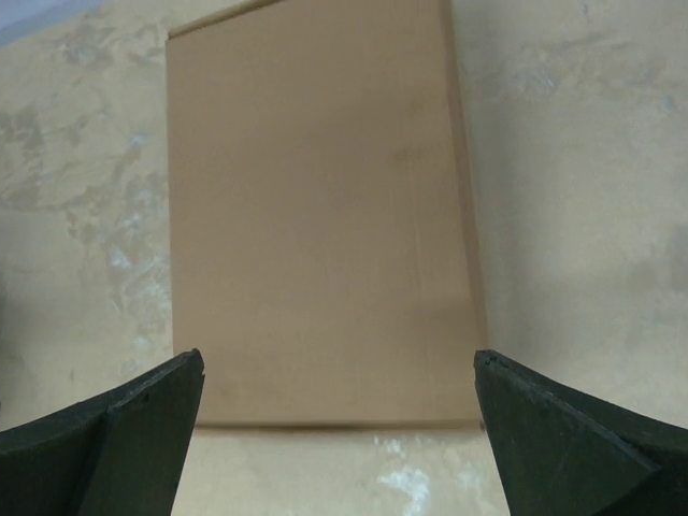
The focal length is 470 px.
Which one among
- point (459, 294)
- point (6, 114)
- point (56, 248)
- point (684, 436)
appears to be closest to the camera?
point (684, 436)

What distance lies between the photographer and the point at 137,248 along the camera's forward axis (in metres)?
0.383

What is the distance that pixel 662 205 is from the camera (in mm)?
260

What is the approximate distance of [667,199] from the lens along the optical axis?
0.260 metres

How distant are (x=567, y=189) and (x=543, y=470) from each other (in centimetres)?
22.2

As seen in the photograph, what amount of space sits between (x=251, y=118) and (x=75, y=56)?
26.3 centimetres

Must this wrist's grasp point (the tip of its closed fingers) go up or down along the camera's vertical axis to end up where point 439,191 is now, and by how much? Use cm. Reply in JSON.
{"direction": "up", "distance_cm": 6.2}

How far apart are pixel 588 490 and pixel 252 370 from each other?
0.688 ft

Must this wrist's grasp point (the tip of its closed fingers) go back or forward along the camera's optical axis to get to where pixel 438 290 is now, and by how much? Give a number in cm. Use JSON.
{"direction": "forward", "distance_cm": 8.5}

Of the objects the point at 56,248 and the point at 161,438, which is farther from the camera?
the point at 56,248

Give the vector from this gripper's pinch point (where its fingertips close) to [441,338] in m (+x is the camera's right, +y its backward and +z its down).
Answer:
(0.050, -0.082, 0.011)

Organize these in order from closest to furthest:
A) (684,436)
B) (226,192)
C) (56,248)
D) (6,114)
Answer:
(684,436)
(226,192)
(56,248)
(6,114)

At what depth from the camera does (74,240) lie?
1.336ft

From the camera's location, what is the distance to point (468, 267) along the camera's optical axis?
230 mm

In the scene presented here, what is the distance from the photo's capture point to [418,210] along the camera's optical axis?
24.1cm

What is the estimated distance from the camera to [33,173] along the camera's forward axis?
1.421 feet

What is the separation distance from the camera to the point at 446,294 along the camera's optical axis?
231 mm

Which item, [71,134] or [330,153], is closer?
[330,153]

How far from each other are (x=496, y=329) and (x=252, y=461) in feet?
0.635

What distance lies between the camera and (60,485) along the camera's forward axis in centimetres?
7.1

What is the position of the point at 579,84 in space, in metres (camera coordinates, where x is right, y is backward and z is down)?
(0.143, -0.281, -0.105)

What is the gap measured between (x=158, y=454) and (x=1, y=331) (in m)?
0.422

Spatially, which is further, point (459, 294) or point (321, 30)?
point (321, 30)

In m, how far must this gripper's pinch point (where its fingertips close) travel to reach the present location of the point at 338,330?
0.101

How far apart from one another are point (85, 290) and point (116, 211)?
7.4 centimetres

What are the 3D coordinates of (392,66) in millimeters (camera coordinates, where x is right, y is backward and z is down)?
(27, -254, -104)

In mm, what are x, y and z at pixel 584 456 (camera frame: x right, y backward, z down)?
(41, -79, 34)
